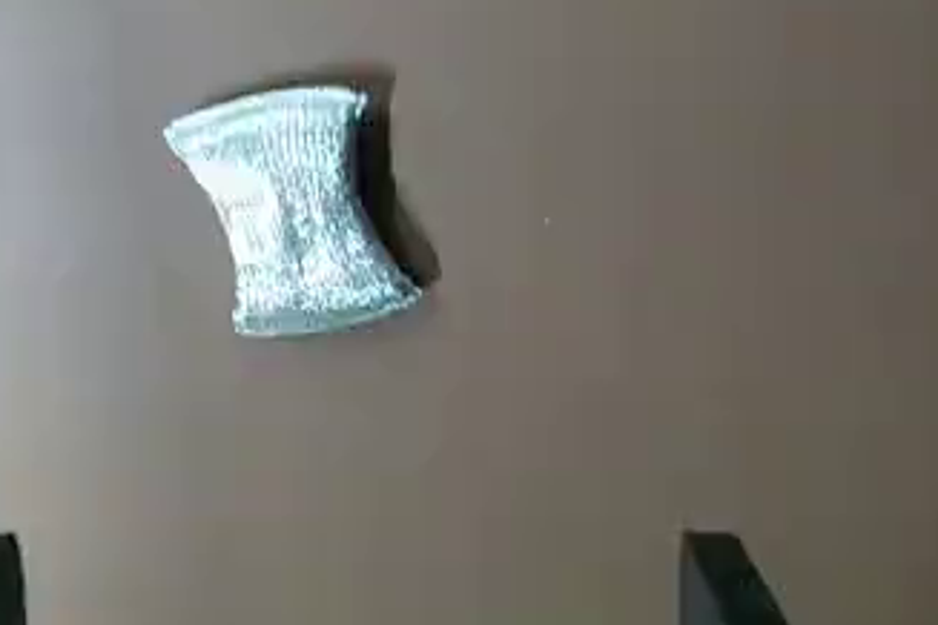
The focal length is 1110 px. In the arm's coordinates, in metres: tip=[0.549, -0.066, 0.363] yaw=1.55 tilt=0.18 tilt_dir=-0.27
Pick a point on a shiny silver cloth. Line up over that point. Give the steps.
Shiny silver cloth: at (268, 156)
Spot straight below the gripper: (441, 47)
Error right in the image ≈ -0.078 m
Error up in the image ≈ -0.048 m
Image right, in the arm's axes = (cos(yaw), sin(yaw)) = (cos(1.55), sin(1.55)) = (0.021, 1.000)
Image up, in the arm's axes = (-sin(yaw), cos(yaw)) = (-1.000, 0.021)
Move = error right · image right + error up · image up = -0.078 · (0.021, 1.000) + (-0.048) · (-1.000, 0.021) = (0.046, -0.079) m
New position = tip + move = (0.549, -0.066) + (0.046, -0.079) = (0.595, -0.145) m
Length of the move = √(0.046² + (-0.079)²) = 0.091 m
Lined up before moving (within 0.02 m)? 0.091 ≥ 0.02, so no
